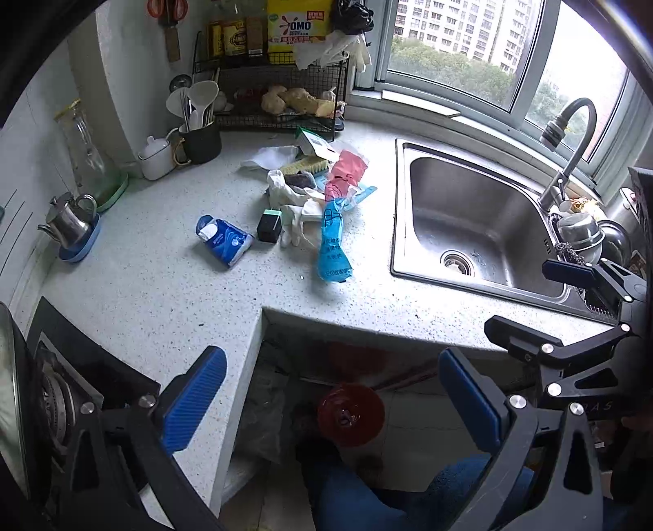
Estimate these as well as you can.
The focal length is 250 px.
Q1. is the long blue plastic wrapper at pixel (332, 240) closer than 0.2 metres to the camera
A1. no

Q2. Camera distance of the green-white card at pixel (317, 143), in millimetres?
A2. 404 millimetres

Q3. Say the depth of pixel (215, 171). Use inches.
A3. 17.2 inches

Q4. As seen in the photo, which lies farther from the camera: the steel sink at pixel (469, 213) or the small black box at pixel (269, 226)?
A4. the steel sink

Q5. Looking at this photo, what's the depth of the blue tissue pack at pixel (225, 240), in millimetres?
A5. 317 millimetres

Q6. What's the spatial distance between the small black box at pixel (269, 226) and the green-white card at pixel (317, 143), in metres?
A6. 0.195 metres

